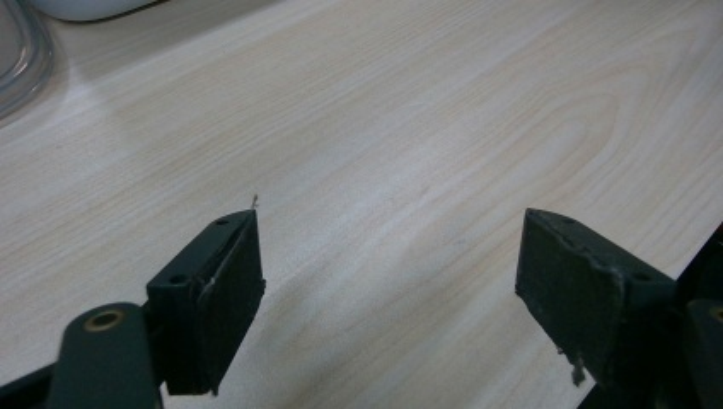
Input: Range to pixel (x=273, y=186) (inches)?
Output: 5.5 in
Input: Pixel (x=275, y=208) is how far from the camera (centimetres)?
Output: 13.5 cm
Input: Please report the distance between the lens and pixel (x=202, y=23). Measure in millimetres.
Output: 180 mm
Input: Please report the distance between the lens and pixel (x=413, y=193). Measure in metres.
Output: 0.141 m
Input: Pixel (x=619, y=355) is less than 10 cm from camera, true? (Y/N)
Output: Y
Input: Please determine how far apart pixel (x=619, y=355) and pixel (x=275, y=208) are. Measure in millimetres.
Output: 107 mm
